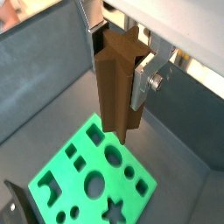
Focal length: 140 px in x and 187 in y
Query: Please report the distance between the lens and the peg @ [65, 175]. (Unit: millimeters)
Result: 348 mm
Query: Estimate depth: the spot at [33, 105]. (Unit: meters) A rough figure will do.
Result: 0.48 m
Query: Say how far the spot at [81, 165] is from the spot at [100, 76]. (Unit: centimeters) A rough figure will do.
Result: 31 cm
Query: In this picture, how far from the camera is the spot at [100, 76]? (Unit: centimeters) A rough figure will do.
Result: 13 cm
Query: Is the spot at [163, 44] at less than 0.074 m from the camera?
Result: No
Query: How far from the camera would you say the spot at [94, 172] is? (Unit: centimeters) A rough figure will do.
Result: 37 cm
